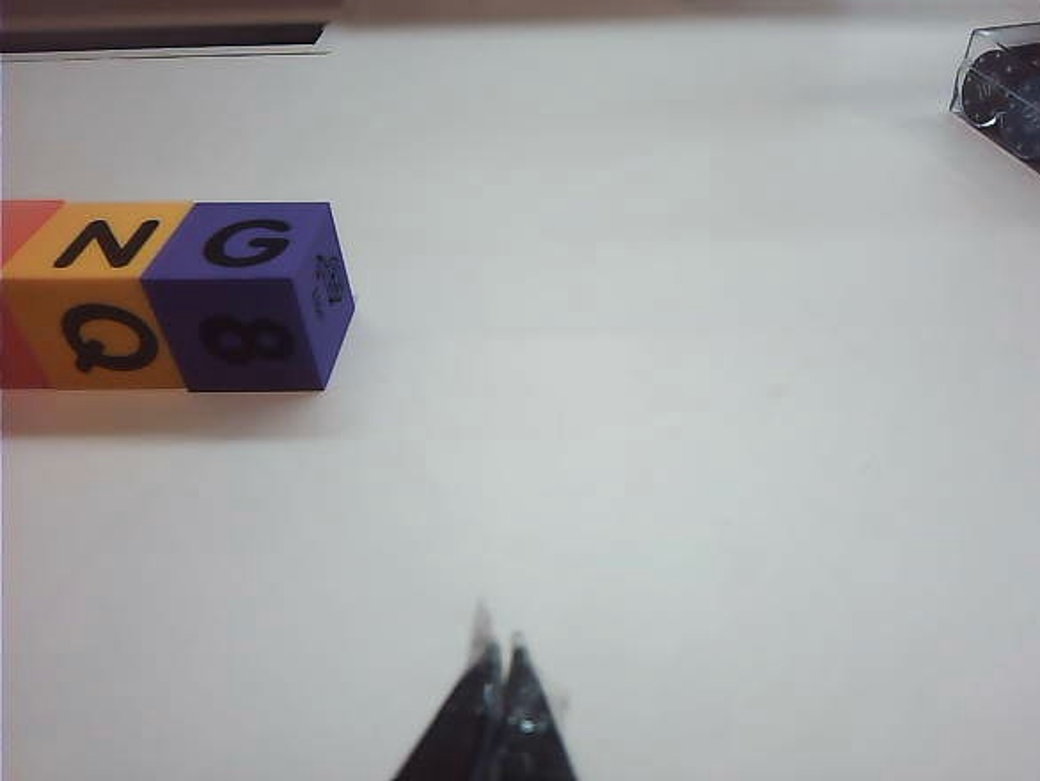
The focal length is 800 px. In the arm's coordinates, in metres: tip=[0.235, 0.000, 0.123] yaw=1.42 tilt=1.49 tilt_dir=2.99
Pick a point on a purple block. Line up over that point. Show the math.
Purple block: at (251, 293)
Going straight down, the gripper lands: below the image
Error right in the image ~ -0.105 m
Error up in the image ~ 0.173 m
Image right, in the arm's axes = (cos(yaw), sin(yaw)) = (cos(1.42), sin(1.42)) = (0.150, 0.989)
Image up, in the arm's axes = (-sin(yaw), cos(yaw)) = (-0.989, 0.150)
Move = error right * image right + error up * image up = -0.105 * (0.150, 0.989) + 0.173 * (-0.989, 0.150) = (-0.187, -0.078) m
New position = tip + move = (0.235, 0.000) + (-0.187, -0.078) = (0.048, -0.078) m
Length of the move = sqrt((-0.187)**2 + (-0.078)**2) = 0.203 m
Lined up before the move (within 0.02 m)? 0.203 >= 0.02, so no
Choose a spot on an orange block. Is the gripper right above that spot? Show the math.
Orange block: at (98, 293)
Going straight down, the gripper lands: below the image
Error right in the image ~ -0.157 m
Error up in the image ~ 0.173 m
Image right, in the arm's axes = (cos(yaw), sin(yaw)) = (cos(1.42), sin(1.42)) = (0.150, 0.989)
Image up, in the arm's axes = (-sin(yaw), cos(yaw)) = (-0.989, 0.150)
Move = error right * image right + error up * image up = -0.157 * (0.150, 0.989) + 0.173 * (-0.989, 0.150) = (-0.195, -0.129) m
New position = tip + move = (0.235, 0.000) + (-0.195, -0.129) = (0.040, -0.129) m
Length of the move = sqrt((-0.195)**2 + (-0.129)**2) = 0.234 m
Lined up (within 0.02 m)? 0.234 >= 0.02, so no
